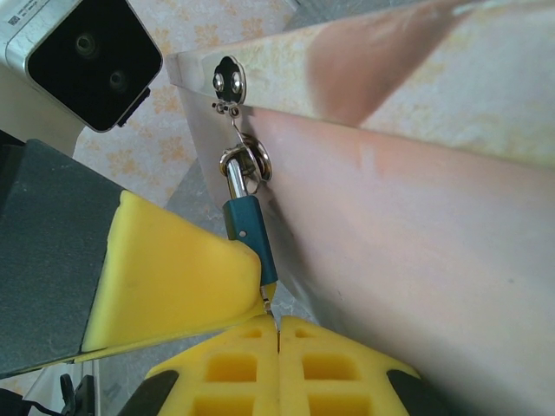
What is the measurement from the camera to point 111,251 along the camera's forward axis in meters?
0.073

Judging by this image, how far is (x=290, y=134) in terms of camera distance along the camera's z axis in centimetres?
7.8

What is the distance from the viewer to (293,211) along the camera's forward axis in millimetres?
88

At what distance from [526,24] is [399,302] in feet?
0.147

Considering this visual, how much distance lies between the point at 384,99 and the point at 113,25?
0.112m

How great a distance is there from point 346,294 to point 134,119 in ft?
2.060

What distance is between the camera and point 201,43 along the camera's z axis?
63.3cm

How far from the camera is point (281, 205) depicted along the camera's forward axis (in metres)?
0.094

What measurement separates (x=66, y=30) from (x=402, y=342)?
129mm

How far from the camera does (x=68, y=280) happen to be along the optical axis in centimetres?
7.1

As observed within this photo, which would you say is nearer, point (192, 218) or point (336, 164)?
point (336, 164)

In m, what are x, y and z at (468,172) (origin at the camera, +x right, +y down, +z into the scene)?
(0.024, -0.004, 0.042)

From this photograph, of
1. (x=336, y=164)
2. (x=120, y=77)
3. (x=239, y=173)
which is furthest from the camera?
(x=120, y=77)

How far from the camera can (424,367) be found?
61mm

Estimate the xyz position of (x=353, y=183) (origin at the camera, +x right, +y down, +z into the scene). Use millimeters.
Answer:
(13, -4, 62)

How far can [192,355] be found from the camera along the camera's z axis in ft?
0.230

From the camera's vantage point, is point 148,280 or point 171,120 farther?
point 171,120
